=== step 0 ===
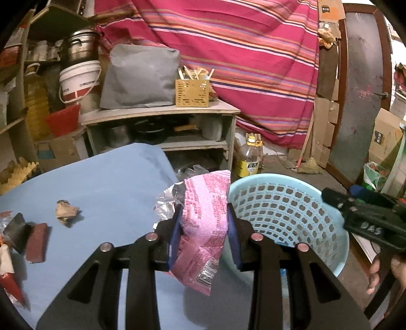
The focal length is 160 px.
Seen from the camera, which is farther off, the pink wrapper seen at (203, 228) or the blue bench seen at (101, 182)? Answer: the blue bench
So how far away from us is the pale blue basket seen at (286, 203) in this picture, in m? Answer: 0.328 m
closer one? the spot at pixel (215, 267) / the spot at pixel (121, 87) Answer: the spot at pixel (215, 267)
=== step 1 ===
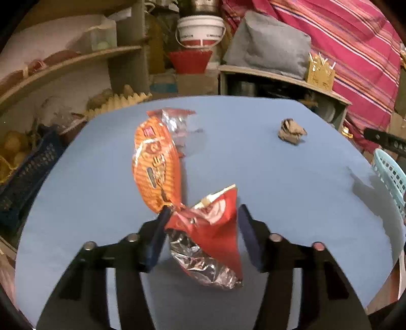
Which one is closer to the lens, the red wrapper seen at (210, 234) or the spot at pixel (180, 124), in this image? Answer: the red wrapper seen at (210, 234)
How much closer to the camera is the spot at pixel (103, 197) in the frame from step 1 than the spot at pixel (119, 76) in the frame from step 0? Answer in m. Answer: 0.440 m
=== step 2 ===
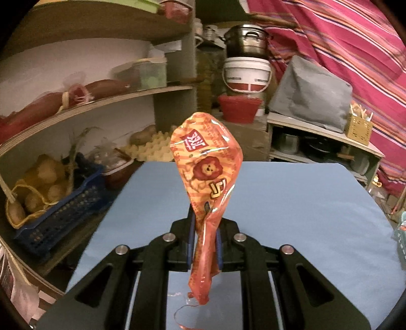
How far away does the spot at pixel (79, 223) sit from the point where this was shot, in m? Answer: 0.312 m
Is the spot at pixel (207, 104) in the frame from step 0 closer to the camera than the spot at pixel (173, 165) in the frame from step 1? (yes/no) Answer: no
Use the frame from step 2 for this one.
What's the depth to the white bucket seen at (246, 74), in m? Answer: 0.780 m
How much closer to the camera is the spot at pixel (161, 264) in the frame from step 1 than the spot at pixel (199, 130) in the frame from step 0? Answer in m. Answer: 0.808 m
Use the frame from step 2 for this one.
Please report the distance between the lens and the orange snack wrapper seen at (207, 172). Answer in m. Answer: 0.098 m
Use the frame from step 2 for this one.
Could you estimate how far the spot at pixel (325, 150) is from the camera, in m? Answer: 0.687 m
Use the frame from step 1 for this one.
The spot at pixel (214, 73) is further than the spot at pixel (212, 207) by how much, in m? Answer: 0.555 m
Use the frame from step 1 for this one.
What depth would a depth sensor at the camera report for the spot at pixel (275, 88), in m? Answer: 0.762 m
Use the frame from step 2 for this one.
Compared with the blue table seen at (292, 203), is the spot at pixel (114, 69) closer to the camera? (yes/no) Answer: no
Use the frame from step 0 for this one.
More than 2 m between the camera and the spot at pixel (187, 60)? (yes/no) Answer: no
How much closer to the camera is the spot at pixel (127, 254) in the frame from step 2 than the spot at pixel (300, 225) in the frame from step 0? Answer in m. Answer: 0.250 m
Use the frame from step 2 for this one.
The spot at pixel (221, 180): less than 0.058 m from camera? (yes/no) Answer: no
